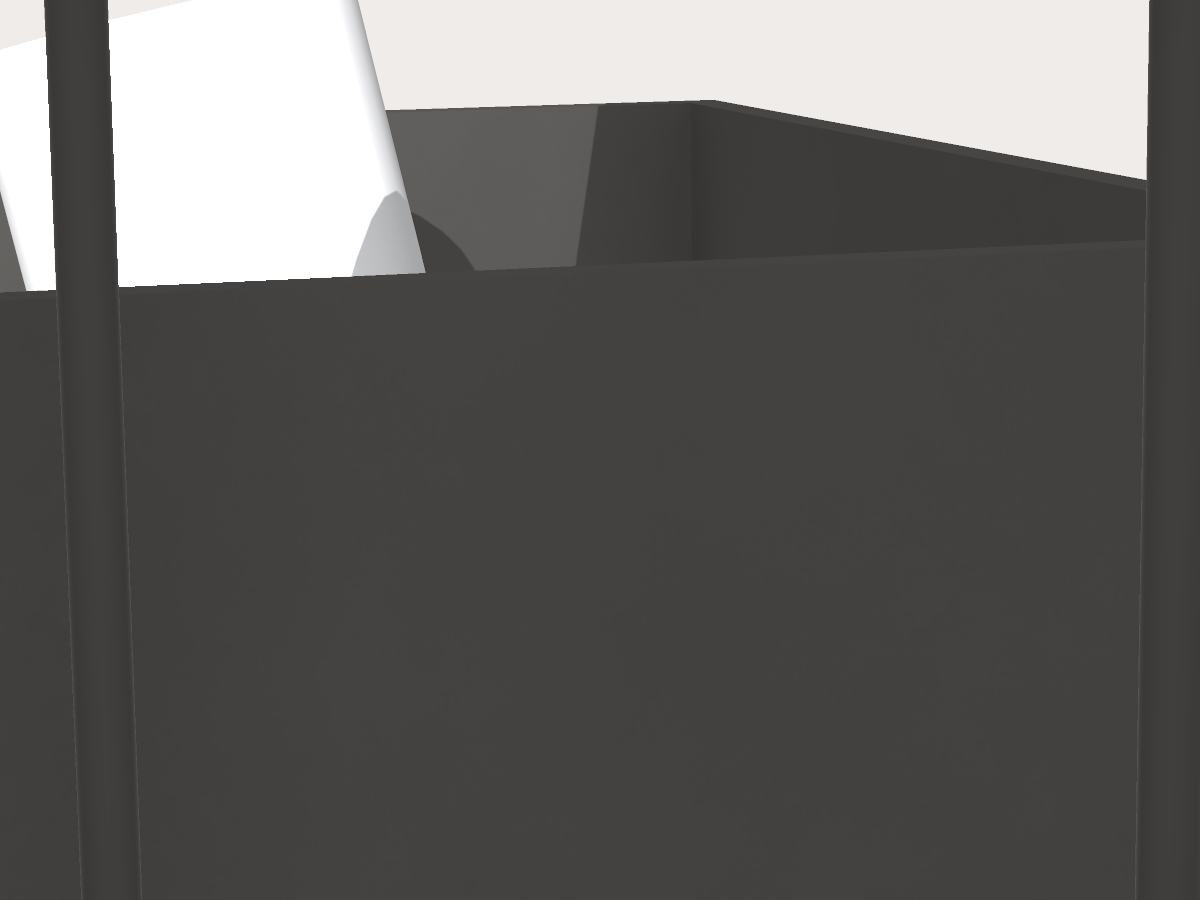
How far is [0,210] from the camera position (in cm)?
83.3

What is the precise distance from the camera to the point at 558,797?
50.5 centimetres

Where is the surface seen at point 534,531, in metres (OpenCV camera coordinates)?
(-0.010, 0.013, 0.497)

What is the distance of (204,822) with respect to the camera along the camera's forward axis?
19.29 inches

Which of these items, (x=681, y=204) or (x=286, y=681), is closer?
(x=286, y=681)

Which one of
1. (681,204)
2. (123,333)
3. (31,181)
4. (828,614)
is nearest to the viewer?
(123,333)

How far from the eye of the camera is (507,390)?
493 millimetres

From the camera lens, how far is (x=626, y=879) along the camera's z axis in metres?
0.511

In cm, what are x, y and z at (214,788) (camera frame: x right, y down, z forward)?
(-5.8, 5.1, 49.0)

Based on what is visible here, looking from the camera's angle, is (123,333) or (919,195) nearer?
(123,333)

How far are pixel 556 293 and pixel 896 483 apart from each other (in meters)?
0.064

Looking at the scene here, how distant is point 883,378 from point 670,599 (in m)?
0.048

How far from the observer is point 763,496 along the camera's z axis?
0.507m

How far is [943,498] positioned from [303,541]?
0.339 ft

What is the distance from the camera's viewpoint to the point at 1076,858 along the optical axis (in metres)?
0.533

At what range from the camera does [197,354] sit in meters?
0.478

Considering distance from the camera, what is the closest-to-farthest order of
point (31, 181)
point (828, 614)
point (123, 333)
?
point (123, 333)
point (828, 614)
point (31, 181)

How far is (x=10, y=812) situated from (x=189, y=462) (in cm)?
5.8

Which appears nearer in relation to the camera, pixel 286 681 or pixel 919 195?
pixel 286 681

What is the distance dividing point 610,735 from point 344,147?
237mm

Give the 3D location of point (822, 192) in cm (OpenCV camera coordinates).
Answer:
(5.4, -6.2, 78.5)

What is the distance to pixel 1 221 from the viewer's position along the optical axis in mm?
834

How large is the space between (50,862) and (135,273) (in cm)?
23.3
